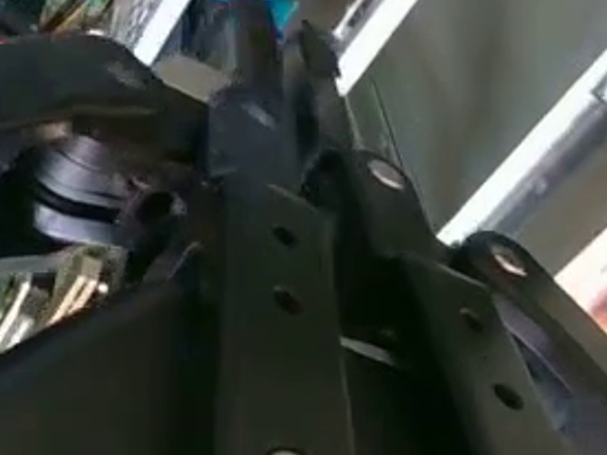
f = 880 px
Prompt: The spot at pixel [256, 306] or the spot at pixel [374, 335], which one's closer? Reply in plain English.
Response: The spot at pixel [256, 306] sits closer.

Prompt: In terms of distance to the camera, which is greater: the spot at pixel [306, 102] or the spot at pixel [390, 286]? Reply in plain English.
Response: The farther one is the spot at pixel [306, 102].

Prompt: How far is the spot at pixel [592, 102] from me, looking through this camera? Reply in plain English.
Response: Estimated at 7.2 in.

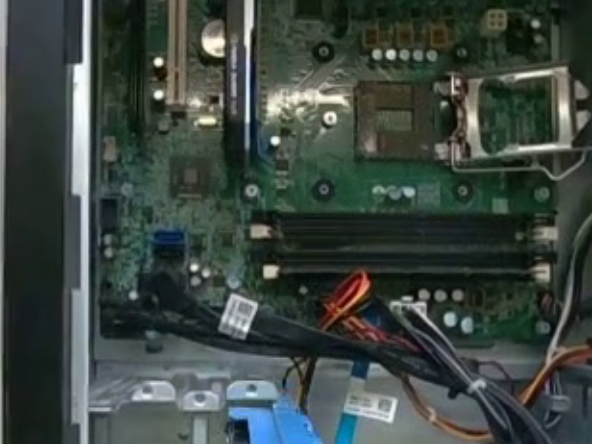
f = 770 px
Prompt: The spot at pixel [22, 104] or the spot at pixel [548, 173], which one's closer? Reply in plain English.
Response: The spot at pixel [22, 104] sits closer.

Prompt: How far is the spot at pixel [427, 273] from me, looking through this camera? Reply in plain English.
Response: Estimated at 16.0 in.

